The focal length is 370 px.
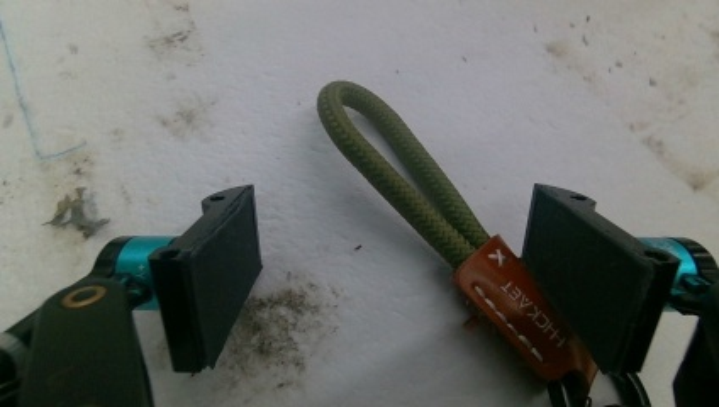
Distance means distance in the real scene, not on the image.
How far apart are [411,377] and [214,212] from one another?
62 millimetres

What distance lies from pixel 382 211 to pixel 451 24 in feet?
0.30

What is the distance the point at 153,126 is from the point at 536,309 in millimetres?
125

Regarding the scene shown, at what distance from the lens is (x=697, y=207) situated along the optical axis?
0.389 ft

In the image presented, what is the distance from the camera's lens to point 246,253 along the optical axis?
0.280ft

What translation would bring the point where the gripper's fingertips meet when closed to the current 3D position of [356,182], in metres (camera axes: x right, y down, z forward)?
(-0.010, -0.014, 0.002)

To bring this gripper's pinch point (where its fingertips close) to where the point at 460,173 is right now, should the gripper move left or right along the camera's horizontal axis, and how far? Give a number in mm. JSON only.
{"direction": "right", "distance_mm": 23}

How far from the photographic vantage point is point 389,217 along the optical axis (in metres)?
0.11

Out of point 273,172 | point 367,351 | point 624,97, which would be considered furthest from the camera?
point 624,97

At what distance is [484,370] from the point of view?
0.308 ft

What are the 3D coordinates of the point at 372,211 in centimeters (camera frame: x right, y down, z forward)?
(0.4, 0.2, 11.2)

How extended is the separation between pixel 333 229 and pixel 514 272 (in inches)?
1.97

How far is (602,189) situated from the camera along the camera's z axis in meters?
0.12

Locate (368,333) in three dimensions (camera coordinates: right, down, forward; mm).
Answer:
(2, 34, 96)

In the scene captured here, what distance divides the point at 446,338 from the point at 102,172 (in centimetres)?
11.2

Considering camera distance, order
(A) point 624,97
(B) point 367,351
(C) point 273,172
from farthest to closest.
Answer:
1. (A) point 624,97
2. (C) point 273,172
3. (B) point 367,351

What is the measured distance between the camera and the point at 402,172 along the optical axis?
117mm

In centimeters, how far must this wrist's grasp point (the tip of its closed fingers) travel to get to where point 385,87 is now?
5.3

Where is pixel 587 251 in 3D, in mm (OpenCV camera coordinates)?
(44, 9, 71)

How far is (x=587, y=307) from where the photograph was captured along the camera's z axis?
7.1cm

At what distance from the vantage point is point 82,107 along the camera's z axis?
122 millimetres

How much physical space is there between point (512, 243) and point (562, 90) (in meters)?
0.07

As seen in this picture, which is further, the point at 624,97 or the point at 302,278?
the point at 624,97

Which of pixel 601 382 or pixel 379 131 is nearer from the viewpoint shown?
pixel 601 382

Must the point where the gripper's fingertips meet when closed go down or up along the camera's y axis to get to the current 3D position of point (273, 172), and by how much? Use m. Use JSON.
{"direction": "up", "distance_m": 0.017}

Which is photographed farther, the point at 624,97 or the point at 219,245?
the point at 624,97

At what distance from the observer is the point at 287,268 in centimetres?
10.3
